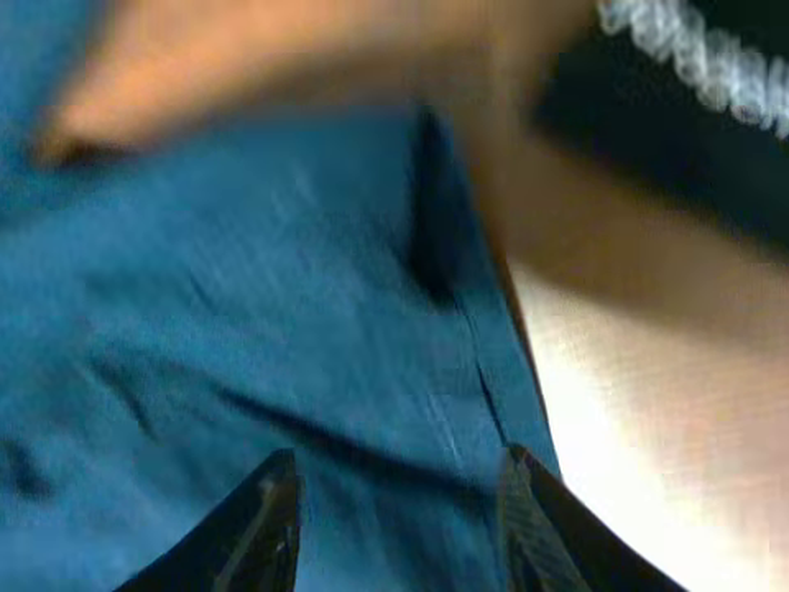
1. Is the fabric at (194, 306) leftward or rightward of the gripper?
left
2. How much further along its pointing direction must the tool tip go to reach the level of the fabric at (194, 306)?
0.082 m
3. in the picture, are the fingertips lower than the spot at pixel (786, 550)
no
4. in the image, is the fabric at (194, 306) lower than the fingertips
no
